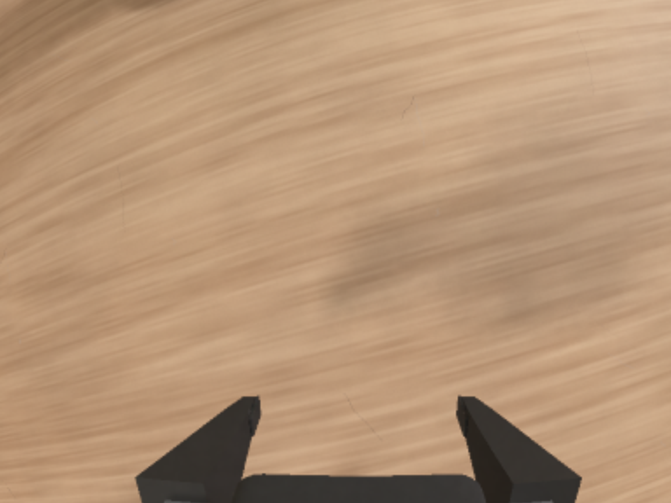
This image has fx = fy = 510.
Query: Which one's nearer, the point at x=20, y=13 or the point at x=519, y=245?
Result: The point at x=519, y=245.
Query: I need to know which is nearer the camera, the point at x=435, y=430 or the point at x=9, y=243.
Result: The point at x=435, y=430.
Query: please estimate depth for the point at x=339, y=158
Give it in meters.
Result: About 0.232 m.
